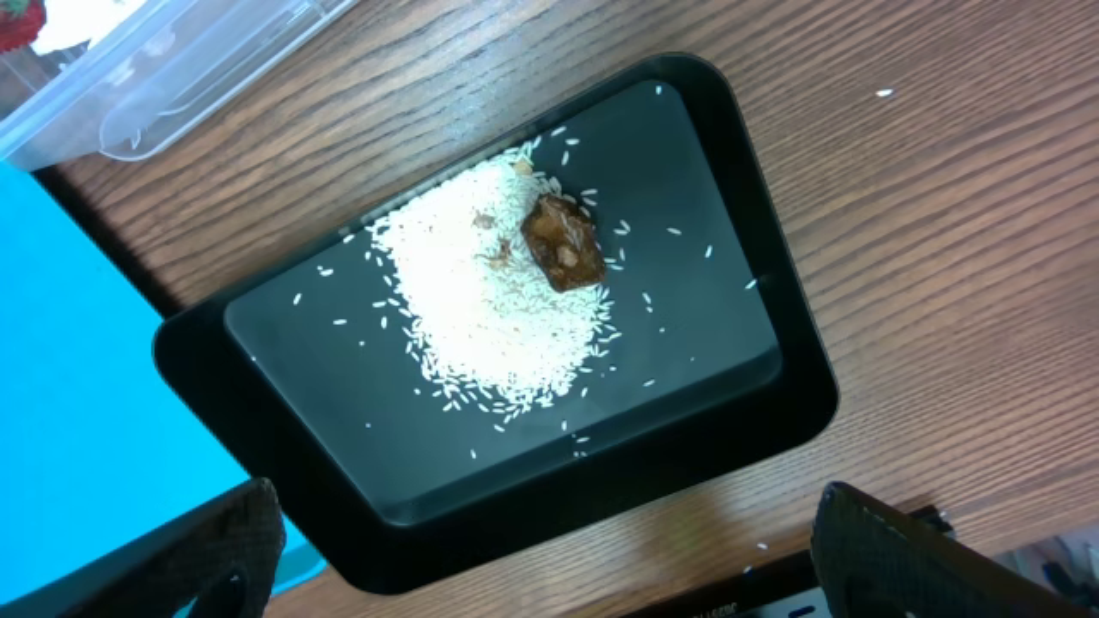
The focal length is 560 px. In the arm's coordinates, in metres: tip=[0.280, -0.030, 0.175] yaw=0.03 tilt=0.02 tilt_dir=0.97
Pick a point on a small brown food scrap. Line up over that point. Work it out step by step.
Small brown food scrap: pixel (558, 230)
Where the gripper would land: (543, 239)
Offset right in the picture ~ 0.006 m
Offset up in the picture ~ 0.003 m
Picture right, in the arm's axes = (cos(yaw), sin(yaw)) = (cos(0.03), sin(0.03)) = (1.000, 0.030)
Picture up, in the arm's axes = (-sin(yaw), cos(yaw)) = (-0.030, 1.000)
Move = offset right * picture right + offset up * picture up = 0.006 * (1.000, 0.030) + 0.003 * (-0.030, 1.000) = (0.006, 0.003) m
Goal = tip + move = (0.280, -0.030) + (0.006, 0.003) = (0.286, -0.027) m
Length of the move = sqrt(0.006**2 + 0.003**2) = 0.007 m
Lined up before the move (within 0.02 m)? 0.007 < 0.02, so yes
